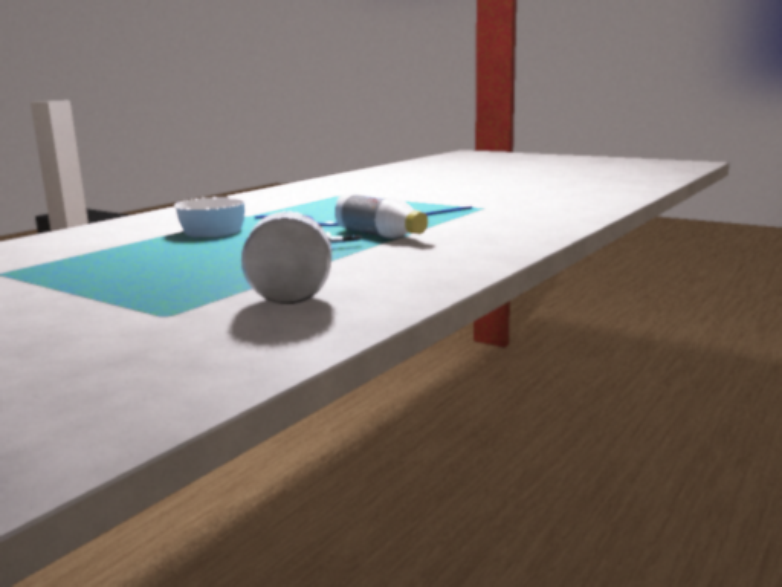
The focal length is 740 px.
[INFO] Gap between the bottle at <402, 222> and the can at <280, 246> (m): 0.220 m
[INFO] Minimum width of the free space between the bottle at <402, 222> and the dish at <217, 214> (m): 0.128 m
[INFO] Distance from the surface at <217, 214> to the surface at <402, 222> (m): 0.255 m
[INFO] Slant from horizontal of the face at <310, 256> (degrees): 90 deg
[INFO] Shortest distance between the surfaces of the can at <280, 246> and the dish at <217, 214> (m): 0.293 m
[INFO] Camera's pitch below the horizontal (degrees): 17 deg
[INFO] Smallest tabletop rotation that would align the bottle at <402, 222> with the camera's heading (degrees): 44 deg
